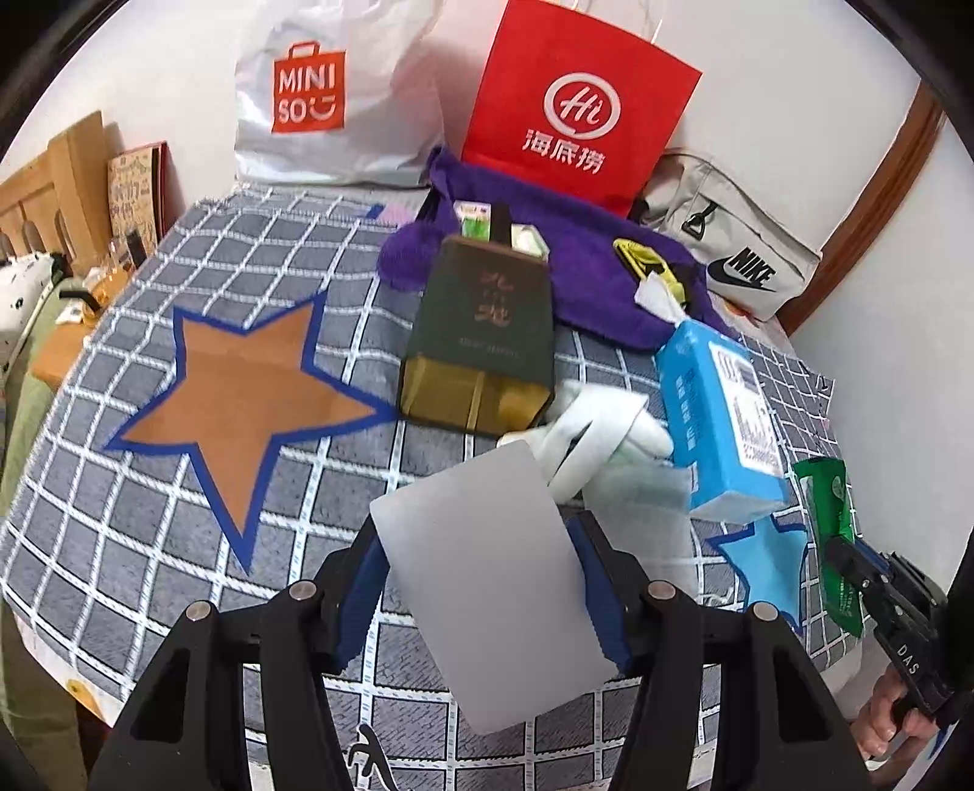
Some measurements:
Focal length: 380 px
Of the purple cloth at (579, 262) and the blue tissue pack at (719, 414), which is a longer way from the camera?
The purple cloth
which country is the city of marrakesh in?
morocco
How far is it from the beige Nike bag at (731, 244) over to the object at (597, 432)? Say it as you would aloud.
Four hundred seventeen millimetres
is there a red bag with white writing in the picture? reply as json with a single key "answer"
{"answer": "yes"}
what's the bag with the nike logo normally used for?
carrying personal belongings
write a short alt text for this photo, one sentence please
a black gripper holds a pale flat object over a checkered cloth scattered with star shapes, boxes and bags.
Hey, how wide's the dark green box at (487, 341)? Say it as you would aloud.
Seventy-seven millimetres
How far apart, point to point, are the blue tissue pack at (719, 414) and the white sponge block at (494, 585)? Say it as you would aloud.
Two hundred eighteen millimetres
